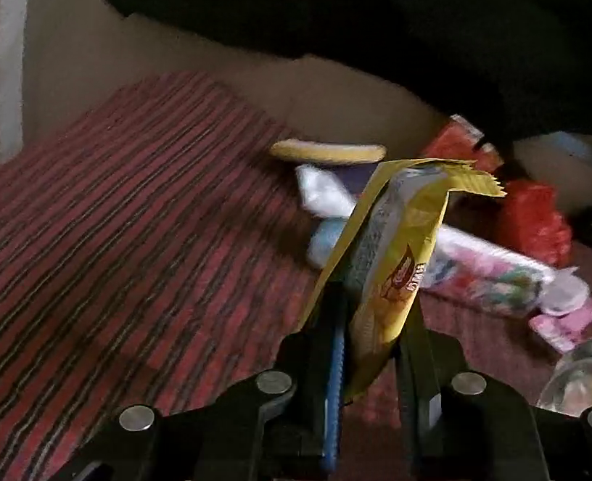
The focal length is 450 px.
more distant: the yellow snack wrapper at column 403, row 247 or the red plaid tablecloth at column 40, row 269: red plaid tablecloth
more distant of point column 83, row 355 / point column 439, row 371: point column 83, row 355
the red plaid tablecloth at column 40, row 269 to the yellow snack wrapper at column 403, row 247 dist (meters): 0.260
camera-to-point column 168, row 402 distance (meters): 0.222
depth to point column 30, row 356 (meters): 0.215
